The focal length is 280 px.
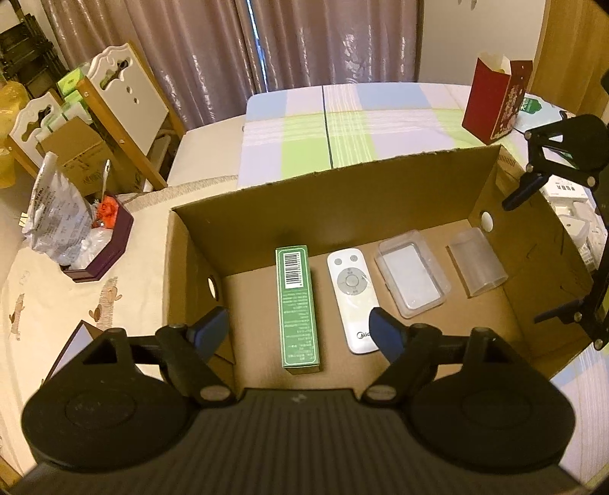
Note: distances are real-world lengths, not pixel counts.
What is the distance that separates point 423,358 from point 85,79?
3.019 ft

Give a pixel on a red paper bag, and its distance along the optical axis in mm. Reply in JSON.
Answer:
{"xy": [495, 101], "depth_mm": 333}

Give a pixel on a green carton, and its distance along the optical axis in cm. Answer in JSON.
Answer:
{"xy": [299, 305], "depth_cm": 23.8}

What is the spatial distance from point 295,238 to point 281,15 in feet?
4.120

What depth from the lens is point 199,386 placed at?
0.204 feet

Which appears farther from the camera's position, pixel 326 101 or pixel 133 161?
pixel 133 161

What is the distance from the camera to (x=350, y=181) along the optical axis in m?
0.235

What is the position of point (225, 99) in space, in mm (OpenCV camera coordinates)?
(-396, -759, 1337)

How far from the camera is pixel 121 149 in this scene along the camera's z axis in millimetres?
741

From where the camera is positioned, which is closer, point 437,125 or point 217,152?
point 437,125

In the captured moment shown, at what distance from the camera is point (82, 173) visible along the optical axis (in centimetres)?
73.3

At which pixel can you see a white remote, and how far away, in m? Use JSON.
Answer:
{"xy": [352, 297], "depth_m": 0.278}

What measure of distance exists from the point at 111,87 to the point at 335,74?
1.077m

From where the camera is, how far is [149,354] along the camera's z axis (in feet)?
0.271

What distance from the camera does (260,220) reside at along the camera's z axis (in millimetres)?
254

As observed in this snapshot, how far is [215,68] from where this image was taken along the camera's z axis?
1.180m

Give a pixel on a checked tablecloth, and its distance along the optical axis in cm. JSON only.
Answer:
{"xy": [343, 126], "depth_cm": 45.0}

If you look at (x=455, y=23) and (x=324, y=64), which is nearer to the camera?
(x=455, y=23)

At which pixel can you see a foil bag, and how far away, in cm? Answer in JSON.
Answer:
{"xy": [76, 232], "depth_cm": 68.0}

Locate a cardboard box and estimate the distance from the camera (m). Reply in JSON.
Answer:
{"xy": [343, 179], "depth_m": 0.232}

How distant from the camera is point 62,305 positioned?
0.640 meters

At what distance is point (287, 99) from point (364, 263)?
1.272 ft

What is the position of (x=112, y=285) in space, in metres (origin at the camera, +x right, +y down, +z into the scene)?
(-0.519, 0.118, 0.657)
